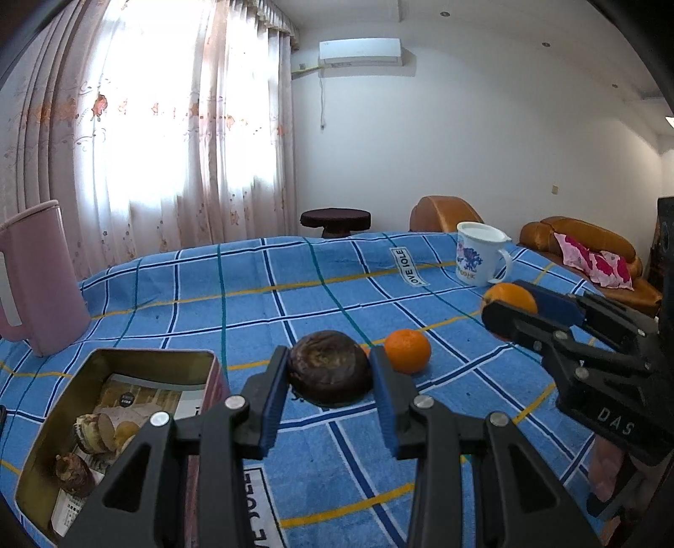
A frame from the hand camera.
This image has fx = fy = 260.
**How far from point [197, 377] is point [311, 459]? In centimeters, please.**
12.3 centimeters.

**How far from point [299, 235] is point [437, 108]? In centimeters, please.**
193.4 centimeters.

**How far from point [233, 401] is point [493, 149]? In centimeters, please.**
283.6 centimeters.

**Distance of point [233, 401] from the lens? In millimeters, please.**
76 millimeters.

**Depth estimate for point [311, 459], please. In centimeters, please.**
15.0 centimeters.

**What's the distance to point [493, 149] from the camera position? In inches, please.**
74.6 inches.

